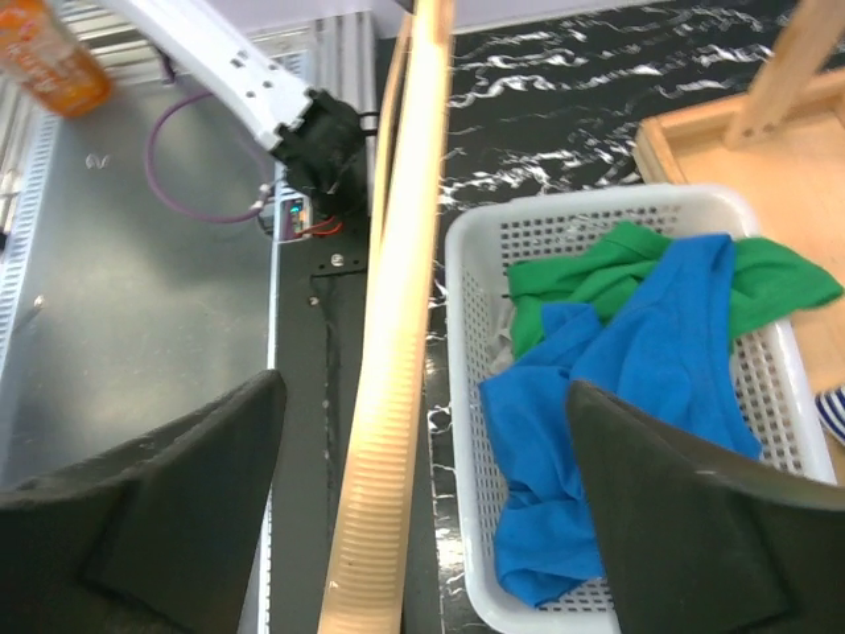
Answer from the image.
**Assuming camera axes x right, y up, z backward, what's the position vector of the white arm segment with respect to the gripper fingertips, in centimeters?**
(-15.2, 22.9, -31.3)

